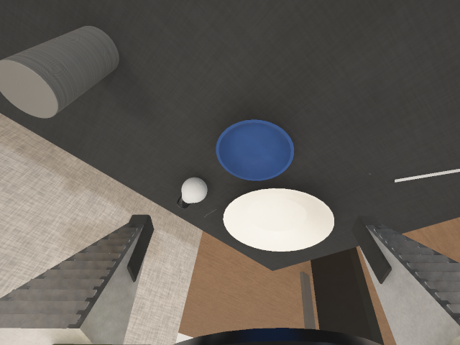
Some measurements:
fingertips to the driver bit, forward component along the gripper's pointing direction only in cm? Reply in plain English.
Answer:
12.5 cm or so.
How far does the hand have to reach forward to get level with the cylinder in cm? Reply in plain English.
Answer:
About 7.7 cm along the axis.
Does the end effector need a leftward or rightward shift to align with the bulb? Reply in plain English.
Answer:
Left, that's it.
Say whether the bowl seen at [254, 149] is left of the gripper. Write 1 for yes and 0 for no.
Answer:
0
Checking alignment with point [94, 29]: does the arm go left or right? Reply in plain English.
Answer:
Point [94, 29]? left.
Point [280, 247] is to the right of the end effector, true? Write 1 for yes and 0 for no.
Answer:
1
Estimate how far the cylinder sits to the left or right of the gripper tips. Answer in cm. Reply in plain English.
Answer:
Probably 11.9 cm left.
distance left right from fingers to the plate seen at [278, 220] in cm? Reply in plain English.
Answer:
About 5.8 cm right, I think.
